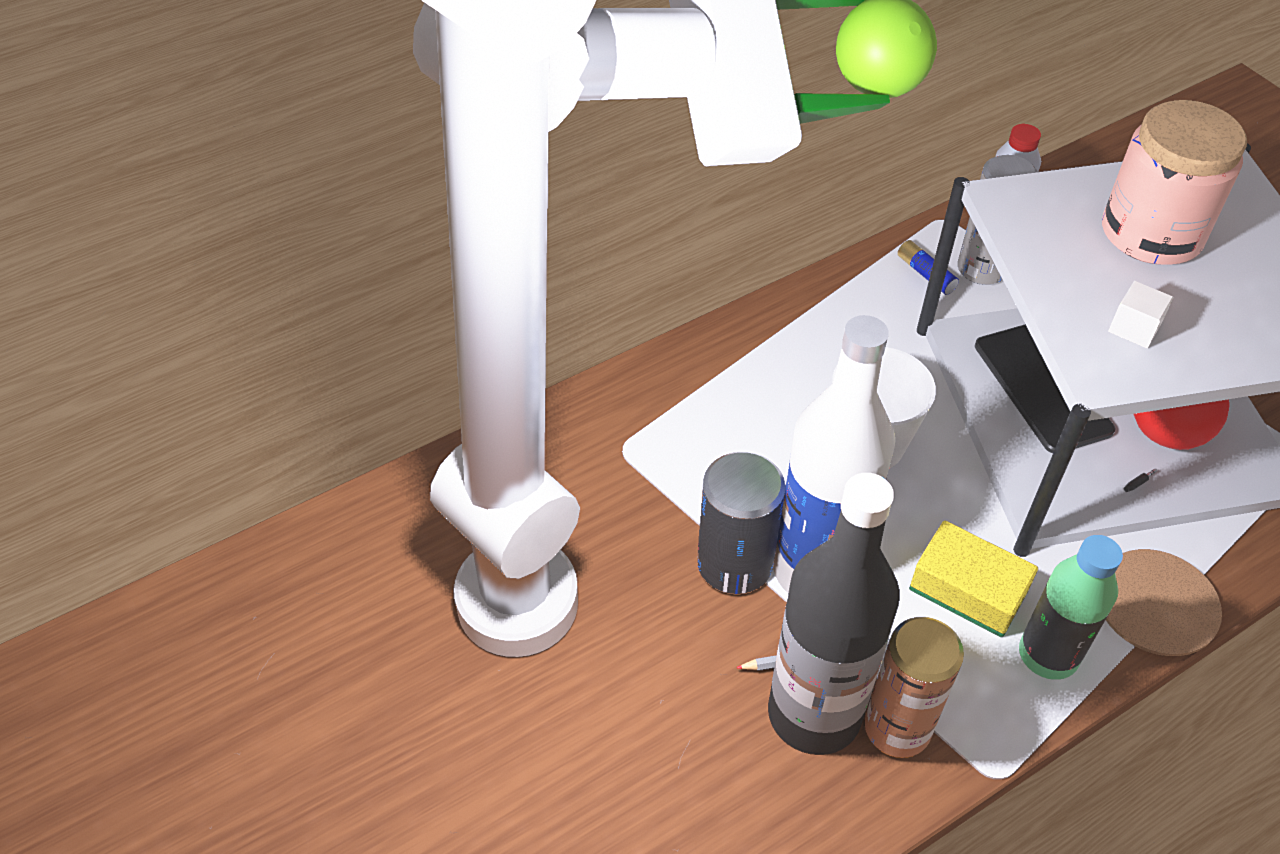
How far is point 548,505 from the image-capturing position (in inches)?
37.26

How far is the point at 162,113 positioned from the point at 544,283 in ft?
7.171

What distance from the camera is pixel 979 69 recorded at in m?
2.815

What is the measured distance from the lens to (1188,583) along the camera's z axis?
1.114 meters

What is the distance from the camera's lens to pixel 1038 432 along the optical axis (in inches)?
46.98

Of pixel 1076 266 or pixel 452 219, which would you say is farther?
pixel 1076 266

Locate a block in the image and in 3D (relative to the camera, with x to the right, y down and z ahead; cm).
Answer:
(1140, 314), at (38.9, -8.7, 100.7)

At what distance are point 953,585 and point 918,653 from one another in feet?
0.533

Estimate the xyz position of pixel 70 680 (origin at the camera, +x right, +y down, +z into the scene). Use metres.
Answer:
(-0.464, 0.207, 1.057)

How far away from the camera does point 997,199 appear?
113.6 centimetres

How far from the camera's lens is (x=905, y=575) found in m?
1.122

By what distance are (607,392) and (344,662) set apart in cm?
36.1

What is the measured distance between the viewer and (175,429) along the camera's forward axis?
7.154 feet

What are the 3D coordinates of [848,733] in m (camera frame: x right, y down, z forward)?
(0.161, 0.237, 1.004)

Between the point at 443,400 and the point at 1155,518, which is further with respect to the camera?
the point at 443,400

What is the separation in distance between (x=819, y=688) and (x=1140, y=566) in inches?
14.30

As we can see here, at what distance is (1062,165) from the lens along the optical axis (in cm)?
146.5

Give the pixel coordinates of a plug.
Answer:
[1138,481]

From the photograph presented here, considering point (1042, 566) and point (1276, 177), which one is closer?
point (1042, 566)
